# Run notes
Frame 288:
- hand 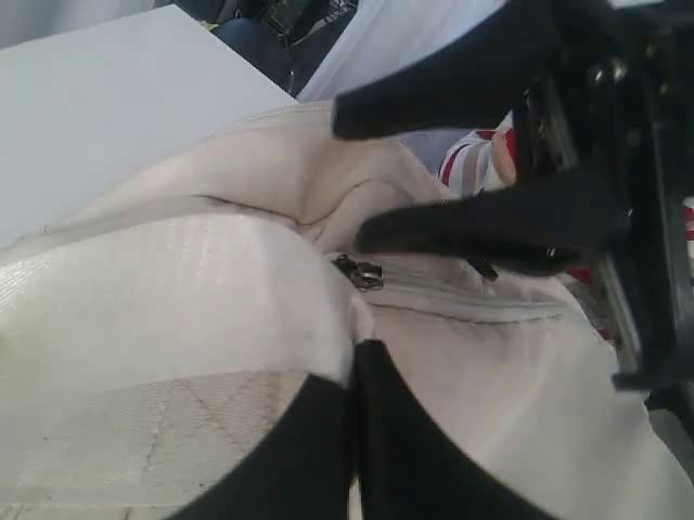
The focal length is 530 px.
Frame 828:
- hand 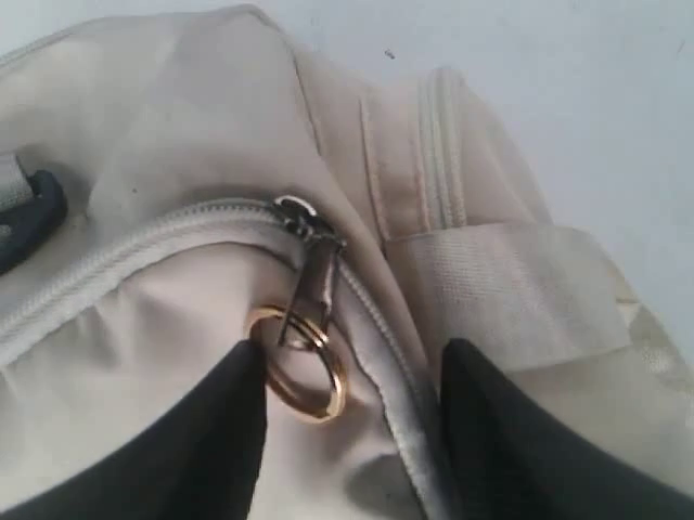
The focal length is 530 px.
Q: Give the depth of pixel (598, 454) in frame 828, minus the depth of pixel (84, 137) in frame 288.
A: -0.4 metres
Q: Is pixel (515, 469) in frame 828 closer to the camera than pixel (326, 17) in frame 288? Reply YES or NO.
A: YES
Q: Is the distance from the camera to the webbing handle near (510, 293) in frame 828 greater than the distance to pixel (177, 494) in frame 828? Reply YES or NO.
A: YES
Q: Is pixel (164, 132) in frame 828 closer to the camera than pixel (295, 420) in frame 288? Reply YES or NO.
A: NO
